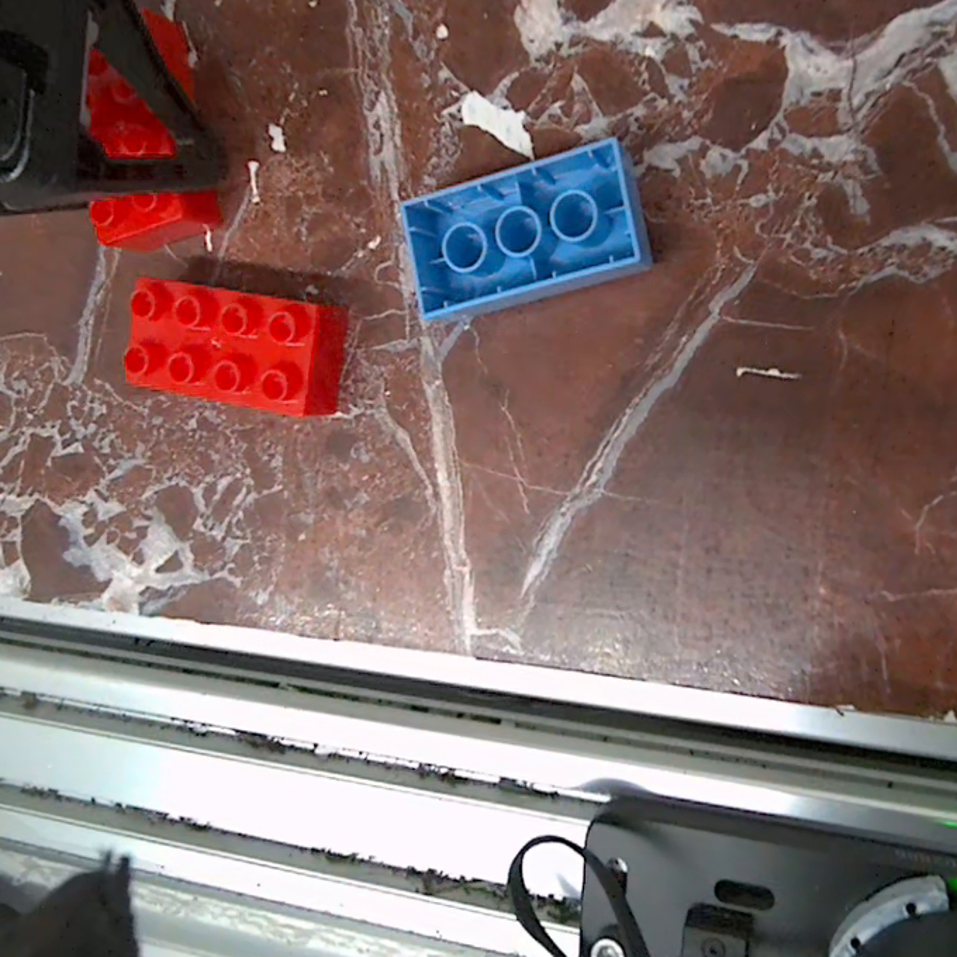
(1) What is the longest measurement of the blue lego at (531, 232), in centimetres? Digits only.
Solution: 6.6
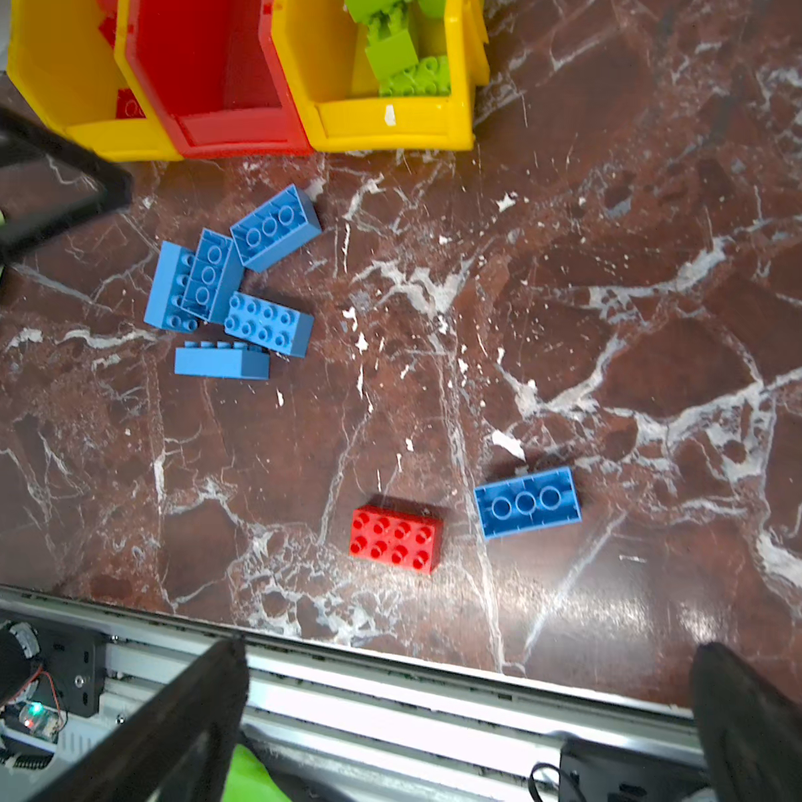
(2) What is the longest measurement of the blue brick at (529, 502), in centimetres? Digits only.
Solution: 6.4
